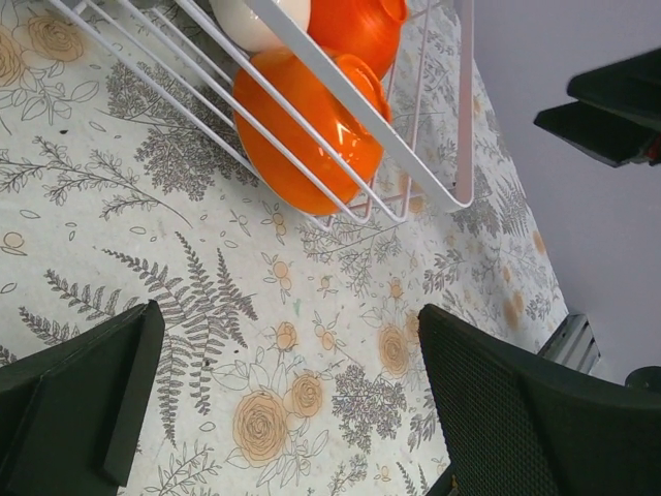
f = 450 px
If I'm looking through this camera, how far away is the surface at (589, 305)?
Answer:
79.7 centimeters
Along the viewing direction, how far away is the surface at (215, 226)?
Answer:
26.6 centimeters
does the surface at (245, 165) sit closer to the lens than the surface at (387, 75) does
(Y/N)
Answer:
Y
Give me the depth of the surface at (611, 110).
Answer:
32.0 centimeters
